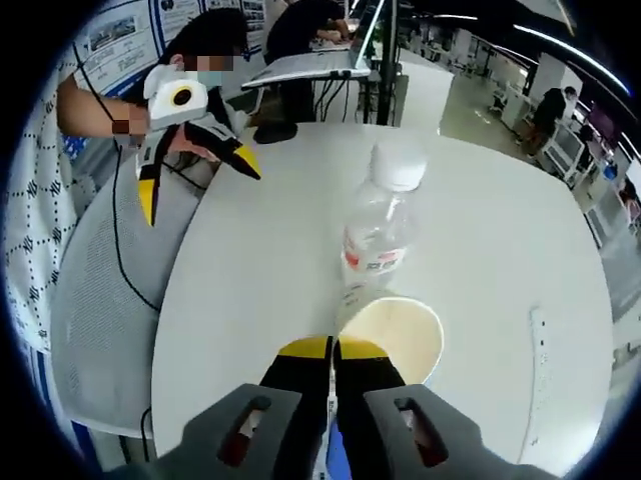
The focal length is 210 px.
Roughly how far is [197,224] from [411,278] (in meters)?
0.341

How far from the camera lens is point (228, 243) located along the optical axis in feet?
0.940

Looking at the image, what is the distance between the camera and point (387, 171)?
10.7 centimetres

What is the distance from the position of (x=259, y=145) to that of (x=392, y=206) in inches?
15.79

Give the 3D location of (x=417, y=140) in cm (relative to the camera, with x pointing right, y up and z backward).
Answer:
(20.3, 24.3, -42.5)

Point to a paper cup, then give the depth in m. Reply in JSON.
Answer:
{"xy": [393, 335], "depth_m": 0.100}

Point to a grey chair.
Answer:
(95, 300)

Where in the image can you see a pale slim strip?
(540, 376)

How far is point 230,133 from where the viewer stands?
0.228m

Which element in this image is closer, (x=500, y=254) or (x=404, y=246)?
(x=404, y=246)

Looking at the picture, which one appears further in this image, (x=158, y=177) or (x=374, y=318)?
(x=158, y=177)

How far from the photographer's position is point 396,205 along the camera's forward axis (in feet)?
0.408

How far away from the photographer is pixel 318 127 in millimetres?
448

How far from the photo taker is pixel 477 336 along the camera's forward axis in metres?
0.209

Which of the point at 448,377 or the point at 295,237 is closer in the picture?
the point at 448,377

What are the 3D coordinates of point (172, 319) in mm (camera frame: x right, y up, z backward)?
(-223, -108, -223)

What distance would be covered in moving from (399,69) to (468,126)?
8.226 ft

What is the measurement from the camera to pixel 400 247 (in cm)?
14.9

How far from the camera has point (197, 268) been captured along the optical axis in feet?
0.869

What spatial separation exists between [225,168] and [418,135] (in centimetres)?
44.8
